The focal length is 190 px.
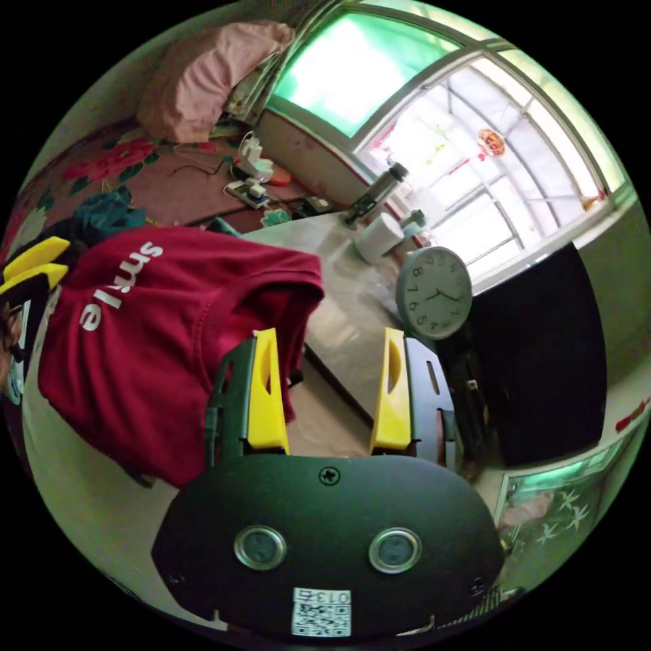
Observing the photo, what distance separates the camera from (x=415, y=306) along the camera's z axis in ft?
1.199

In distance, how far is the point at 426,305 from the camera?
1.215ft

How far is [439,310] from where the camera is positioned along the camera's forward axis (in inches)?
14.70
